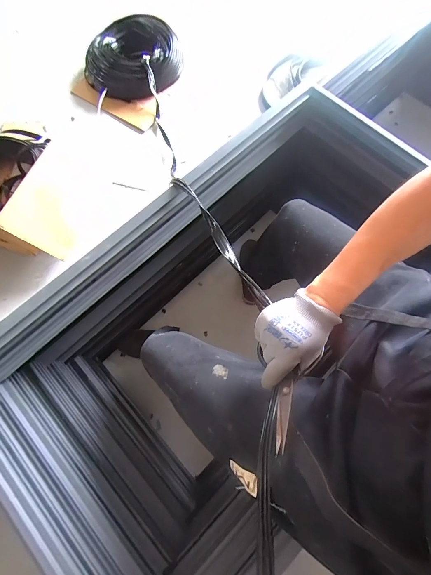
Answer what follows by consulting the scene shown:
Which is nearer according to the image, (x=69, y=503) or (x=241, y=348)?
(x=69, y=503)

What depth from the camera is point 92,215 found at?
1129mm

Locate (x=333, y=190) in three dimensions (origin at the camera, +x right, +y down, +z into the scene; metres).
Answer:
(0.397, -0.324, 0.955)

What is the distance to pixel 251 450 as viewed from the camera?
397 mm

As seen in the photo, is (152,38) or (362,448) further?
(152,38)

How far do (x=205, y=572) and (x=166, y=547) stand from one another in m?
0.11

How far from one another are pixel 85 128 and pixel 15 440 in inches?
56.58

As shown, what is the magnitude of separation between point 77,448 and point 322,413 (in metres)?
0.51

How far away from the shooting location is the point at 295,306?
376mm

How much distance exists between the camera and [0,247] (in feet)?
3.89

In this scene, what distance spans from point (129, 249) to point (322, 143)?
593 mm

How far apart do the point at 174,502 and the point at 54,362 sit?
0.45m

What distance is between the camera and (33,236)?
3.279 ft

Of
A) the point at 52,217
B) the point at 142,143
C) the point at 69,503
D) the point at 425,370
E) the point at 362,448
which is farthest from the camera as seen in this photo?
the point at 142,143

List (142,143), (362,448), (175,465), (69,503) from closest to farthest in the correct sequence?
(362,448) → (69,503) → (175,465) → (142,143)

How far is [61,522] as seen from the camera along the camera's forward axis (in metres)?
0.47

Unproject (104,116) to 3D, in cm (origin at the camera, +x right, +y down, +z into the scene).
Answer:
(-55.9, -86.5, 143.8)

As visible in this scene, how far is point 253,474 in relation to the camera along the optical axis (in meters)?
0.39

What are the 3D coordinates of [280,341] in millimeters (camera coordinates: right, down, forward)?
(80, 66, 349)

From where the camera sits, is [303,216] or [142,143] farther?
[142,143]

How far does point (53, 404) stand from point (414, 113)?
1836 mm

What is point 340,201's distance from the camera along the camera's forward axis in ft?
3.24

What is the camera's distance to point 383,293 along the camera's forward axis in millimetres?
439
